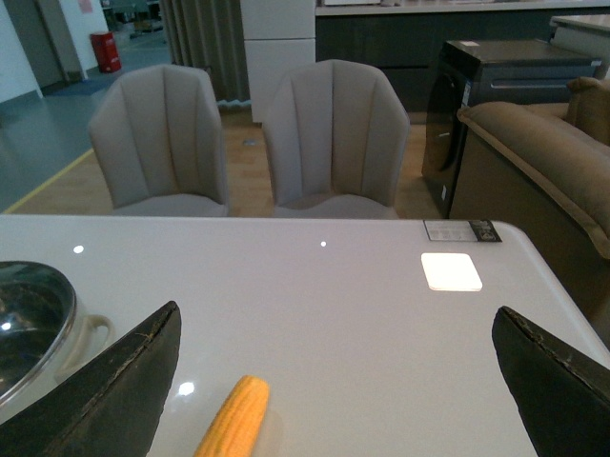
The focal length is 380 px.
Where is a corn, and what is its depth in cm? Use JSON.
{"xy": [234, 418], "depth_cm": 36.9}
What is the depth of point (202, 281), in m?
0.65
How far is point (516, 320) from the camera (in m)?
0.09
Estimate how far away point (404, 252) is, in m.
0.70
